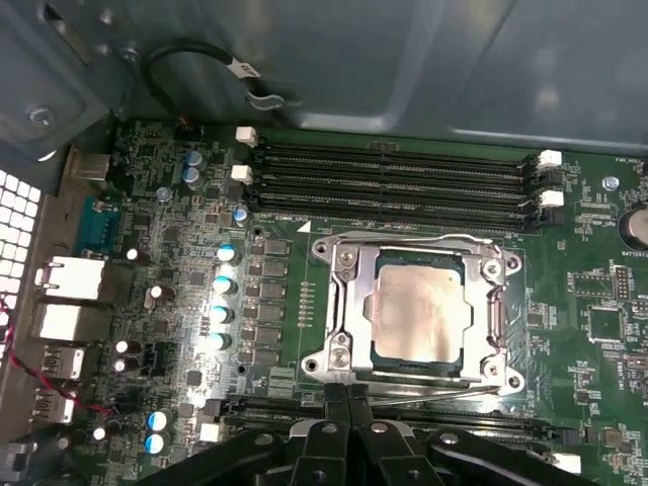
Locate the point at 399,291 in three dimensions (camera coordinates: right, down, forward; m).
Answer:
(0.036, 0.020, 0.186)

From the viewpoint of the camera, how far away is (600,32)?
0.441 feet

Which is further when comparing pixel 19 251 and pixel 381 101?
pixel 381 101

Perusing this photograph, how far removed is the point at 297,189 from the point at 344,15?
83 millimetres

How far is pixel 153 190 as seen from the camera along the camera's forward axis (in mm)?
204

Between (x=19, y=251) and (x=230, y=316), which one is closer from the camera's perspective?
(x=19, y=251)

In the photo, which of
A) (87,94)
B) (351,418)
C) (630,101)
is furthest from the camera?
(630,101)

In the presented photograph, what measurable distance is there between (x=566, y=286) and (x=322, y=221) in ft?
0.405

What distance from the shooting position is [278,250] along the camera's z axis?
7.49 inches

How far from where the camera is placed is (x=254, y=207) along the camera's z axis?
0.193m

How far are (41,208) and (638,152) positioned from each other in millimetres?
285

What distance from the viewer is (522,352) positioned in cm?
18.8

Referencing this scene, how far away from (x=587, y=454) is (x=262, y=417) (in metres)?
0.147

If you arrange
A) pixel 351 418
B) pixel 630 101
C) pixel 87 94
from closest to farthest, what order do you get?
pixel 351 418 → pixel 87 94 → pixel 630 101

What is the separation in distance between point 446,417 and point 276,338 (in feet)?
0.274

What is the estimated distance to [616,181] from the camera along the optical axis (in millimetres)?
203

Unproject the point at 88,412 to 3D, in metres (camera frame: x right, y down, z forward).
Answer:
(-0.101, 0.072, 0.172)

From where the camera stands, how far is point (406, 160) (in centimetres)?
20.4

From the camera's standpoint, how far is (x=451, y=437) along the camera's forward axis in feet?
0.353

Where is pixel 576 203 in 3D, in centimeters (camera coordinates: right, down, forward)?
(13.0, -2.3, 20.3)

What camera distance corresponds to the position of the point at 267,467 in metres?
0.104

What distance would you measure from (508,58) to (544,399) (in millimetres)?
149

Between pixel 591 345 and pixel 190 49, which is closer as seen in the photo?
pixel 190 49
